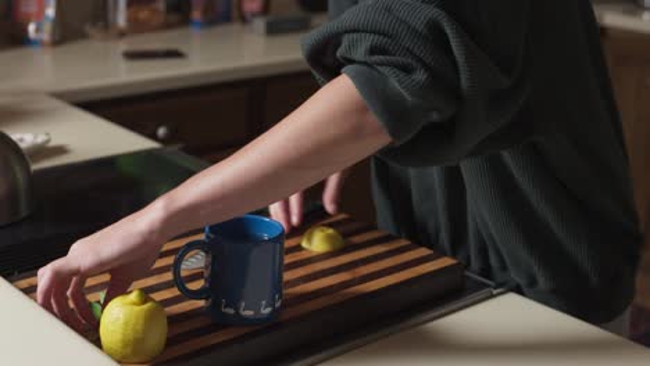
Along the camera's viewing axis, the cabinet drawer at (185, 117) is 9.0 feet out.
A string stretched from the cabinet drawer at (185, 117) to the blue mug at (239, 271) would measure 4.0 feet.
